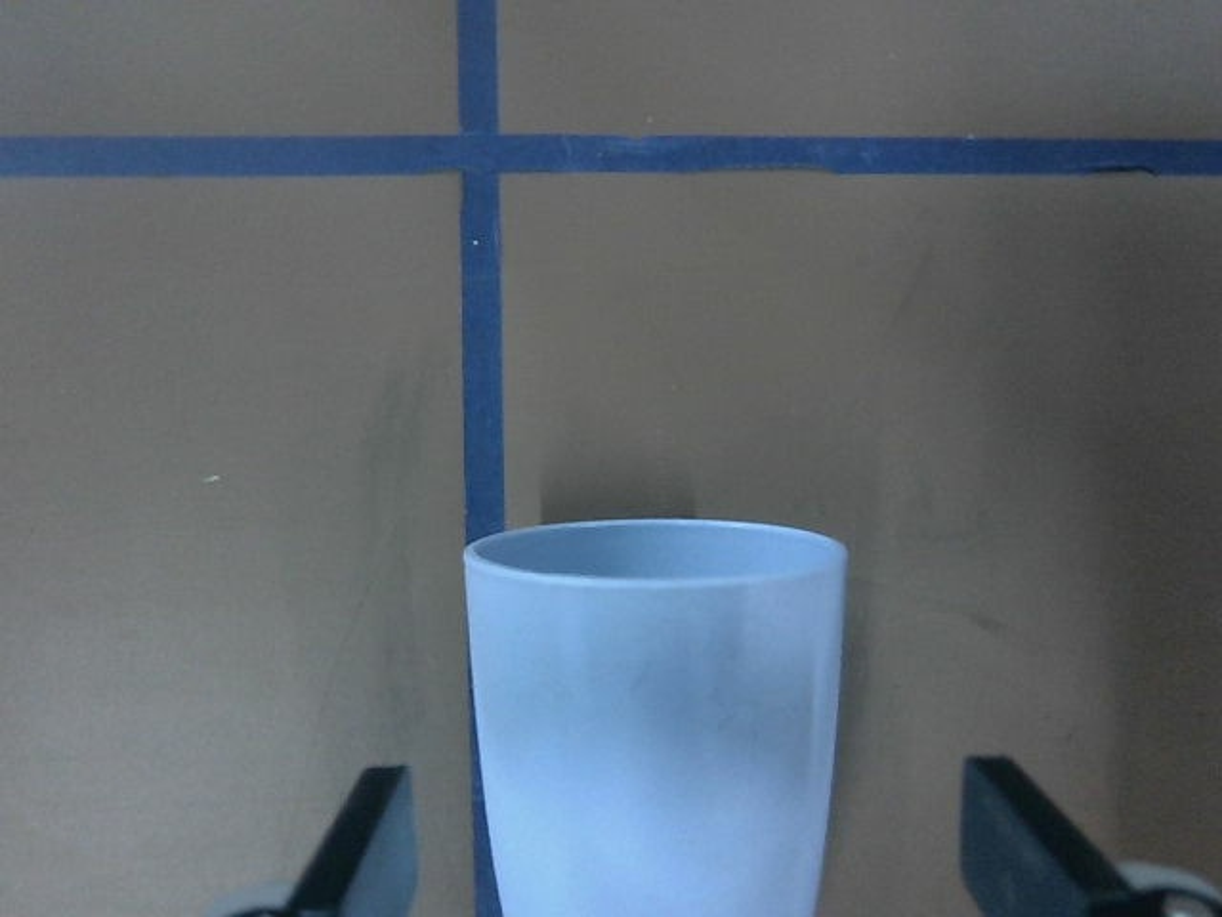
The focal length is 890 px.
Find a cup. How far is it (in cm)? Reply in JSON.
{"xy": [655, 658], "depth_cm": 14.9}
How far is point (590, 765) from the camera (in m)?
0.155
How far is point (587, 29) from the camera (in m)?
0.227
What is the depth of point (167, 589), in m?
0.215
